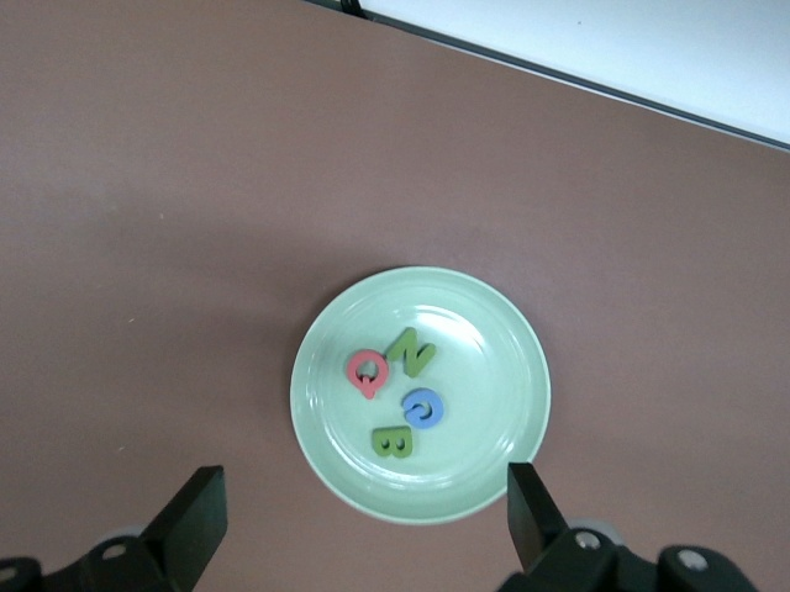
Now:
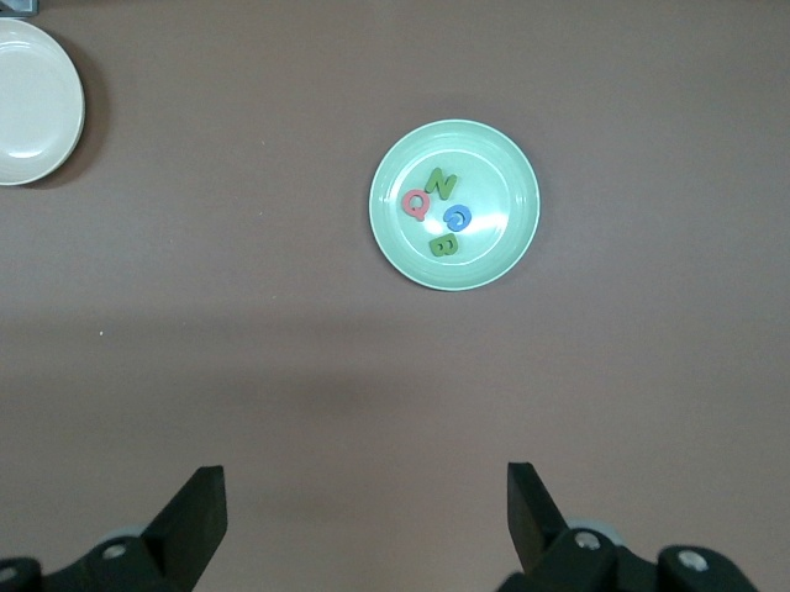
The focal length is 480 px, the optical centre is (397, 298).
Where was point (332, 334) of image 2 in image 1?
hidden
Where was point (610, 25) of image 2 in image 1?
[703, 188]
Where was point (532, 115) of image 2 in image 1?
[566, 285]
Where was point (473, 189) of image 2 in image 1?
[456, 372]
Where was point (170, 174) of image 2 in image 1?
[1, 226]
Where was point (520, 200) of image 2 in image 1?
[520, 405]
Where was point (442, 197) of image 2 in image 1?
[408, 372]
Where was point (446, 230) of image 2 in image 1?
[401, 420]
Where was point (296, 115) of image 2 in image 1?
[221, 190]
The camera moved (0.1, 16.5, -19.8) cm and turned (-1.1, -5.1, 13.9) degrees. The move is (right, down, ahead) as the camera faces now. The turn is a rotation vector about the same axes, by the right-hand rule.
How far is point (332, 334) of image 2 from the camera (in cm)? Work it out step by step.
In image 1: hidden, so can't triangulate
Depth: about 59.8 cm
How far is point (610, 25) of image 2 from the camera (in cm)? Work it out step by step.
In image 1: (703, 188)
Lens distortion: small
Without the rotation = (703, 188) rotated by (1.1, 5.1, -13.9) degrees = (729, 91)
Parallax in x = 729 - 610 = 119 px
Pixels from centre = 729 - 397 = 332 px
Depth = (focal length * move right - pixels from centre * move ahead) / parallax = (480 * 0.1 - 332 * (-19.8)) / 119 = (48 - (-6573.6)) / 119 = 6621.6 / 119 = 55.6 cm
